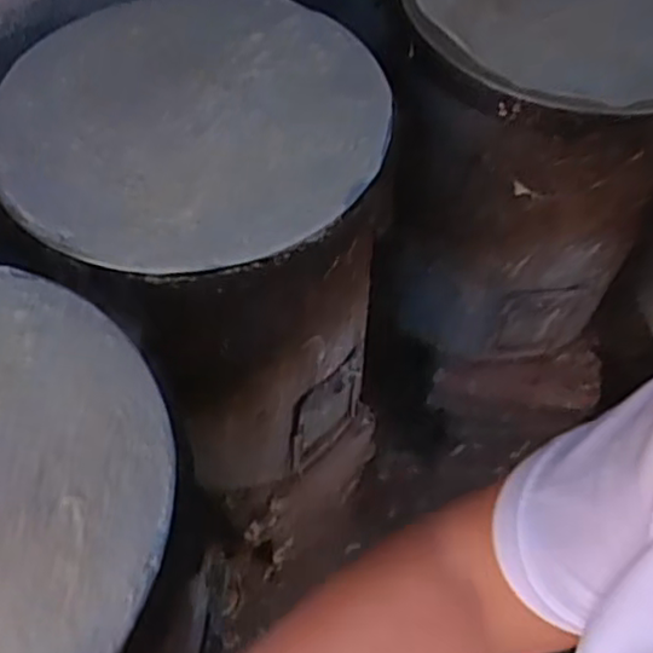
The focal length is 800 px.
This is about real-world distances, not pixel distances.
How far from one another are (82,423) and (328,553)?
889mm

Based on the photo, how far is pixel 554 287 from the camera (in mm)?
1043

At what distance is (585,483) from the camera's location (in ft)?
1.042

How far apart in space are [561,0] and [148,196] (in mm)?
511

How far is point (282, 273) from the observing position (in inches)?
26.89

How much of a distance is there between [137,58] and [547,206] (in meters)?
0.478

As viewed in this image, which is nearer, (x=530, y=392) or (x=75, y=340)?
(x=75, y=340)

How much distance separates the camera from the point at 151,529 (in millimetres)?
517

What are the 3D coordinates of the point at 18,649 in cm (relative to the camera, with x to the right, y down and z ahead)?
(-18.1, 18.9, 46.9)

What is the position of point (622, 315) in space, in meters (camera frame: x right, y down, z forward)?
(0.586, -0.024, 1.613)

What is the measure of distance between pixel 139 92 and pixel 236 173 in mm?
151

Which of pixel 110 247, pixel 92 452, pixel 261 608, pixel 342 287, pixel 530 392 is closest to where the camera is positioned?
pixel 92 452

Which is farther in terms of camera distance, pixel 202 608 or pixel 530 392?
pixel 530 392

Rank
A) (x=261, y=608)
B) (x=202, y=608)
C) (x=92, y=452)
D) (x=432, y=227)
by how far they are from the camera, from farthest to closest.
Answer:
(x=261, y=608) → (x=432, y=227) → (x=202, y=608) → (x=92, y=452)

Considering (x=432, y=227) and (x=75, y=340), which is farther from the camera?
(x=432, y=227)

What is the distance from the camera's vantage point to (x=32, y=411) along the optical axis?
550 millimetres

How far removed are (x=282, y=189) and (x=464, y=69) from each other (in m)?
0.253

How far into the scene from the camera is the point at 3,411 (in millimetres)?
547

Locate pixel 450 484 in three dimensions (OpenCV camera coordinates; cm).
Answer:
(21.1, 26.9, 139.3)

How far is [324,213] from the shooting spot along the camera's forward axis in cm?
67.9

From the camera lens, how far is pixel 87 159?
702 millimetres

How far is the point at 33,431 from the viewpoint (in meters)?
0.540

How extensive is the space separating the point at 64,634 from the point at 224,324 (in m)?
0.341
